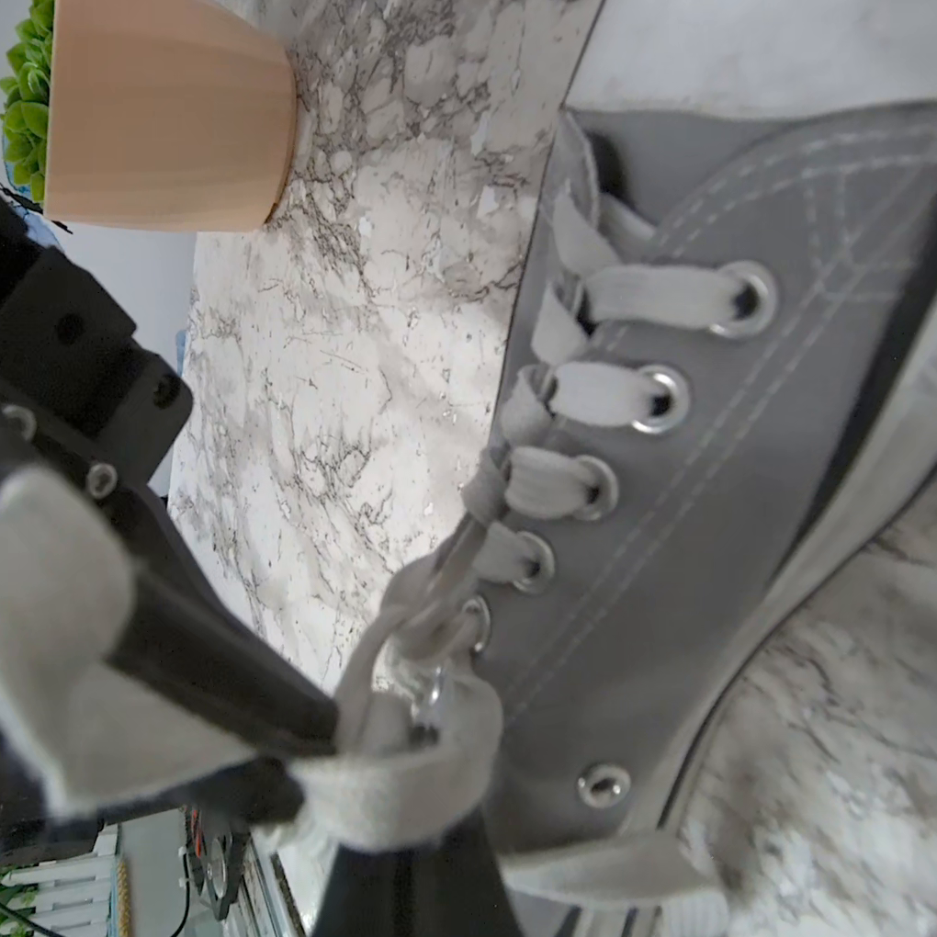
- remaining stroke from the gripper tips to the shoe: 0.020m.
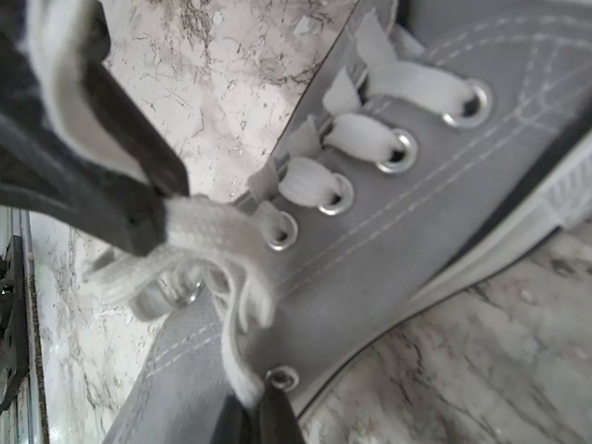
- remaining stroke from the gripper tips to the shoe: 0.016m.
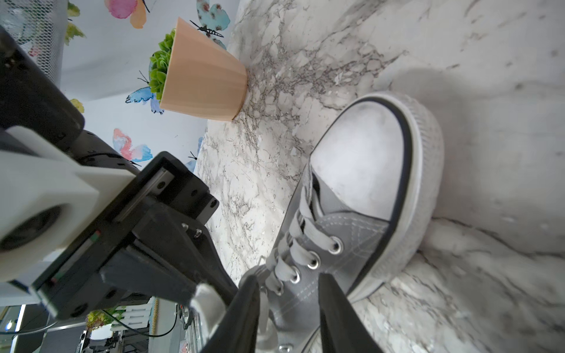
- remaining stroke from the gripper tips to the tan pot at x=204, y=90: 0.278m.
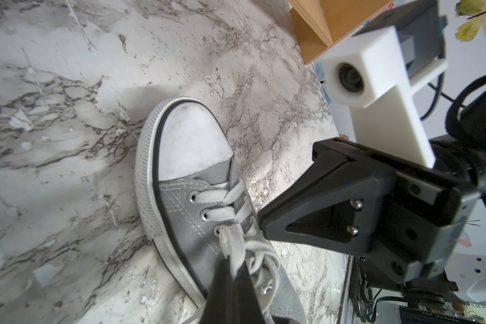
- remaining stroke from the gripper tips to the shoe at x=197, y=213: 0.040m.
